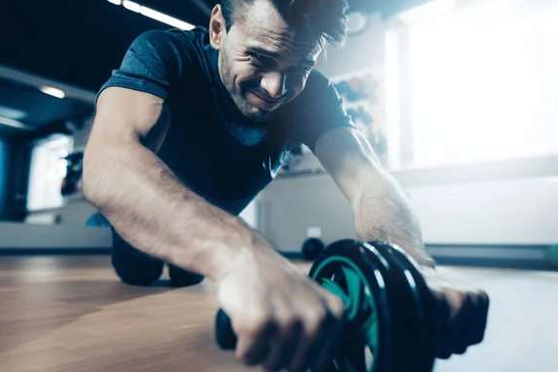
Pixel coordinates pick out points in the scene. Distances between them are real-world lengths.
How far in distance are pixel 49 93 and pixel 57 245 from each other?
148cm

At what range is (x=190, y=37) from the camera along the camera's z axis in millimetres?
1096

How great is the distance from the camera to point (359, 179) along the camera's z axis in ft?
3.43

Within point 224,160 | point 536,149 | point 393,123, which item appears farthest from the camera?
point 393,123

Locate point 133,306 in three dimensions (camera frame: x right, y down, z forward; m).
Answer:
(-0.37, 0.31, 1.03)

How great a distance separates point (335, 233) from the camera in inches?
122

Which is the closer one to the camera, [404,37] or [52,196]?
[404,37]

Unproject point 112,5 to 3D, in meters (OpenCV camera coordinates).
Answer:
(-1.25, -1.36, 3.01)

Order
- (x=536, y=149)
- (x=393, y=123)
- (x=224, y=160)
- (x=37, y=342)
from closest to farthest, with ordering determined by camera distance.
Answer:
(x=37, y=342) < (x=224, y=160) < (x=536, y=149) < (x=393, y=123)

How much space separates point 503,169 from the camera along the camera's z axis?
2381 mm

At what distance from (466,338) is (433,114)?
2.60 metres

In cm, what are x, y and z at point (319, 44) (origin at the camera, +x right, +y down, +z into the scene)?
(10, -33, 93)

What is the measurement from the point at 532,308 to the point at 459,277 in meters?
0.65

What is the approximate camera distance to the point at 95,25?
3.15 meters

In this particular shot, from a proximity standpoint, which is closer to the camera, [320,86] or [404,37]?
[320,86]

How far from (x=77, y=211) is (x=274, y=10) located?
3974 millimetres

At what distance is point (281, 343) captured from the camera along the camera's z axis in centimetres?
35

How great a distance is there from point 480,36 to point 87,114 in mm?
3832

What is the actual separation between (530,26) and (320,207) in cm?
185

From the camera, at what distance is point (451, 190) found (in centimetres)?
254

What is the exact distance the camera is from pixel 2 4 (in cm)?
288

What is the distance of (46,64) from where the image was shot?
3604 millimetres

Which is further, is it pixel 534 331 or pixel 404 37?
pixel 404 37
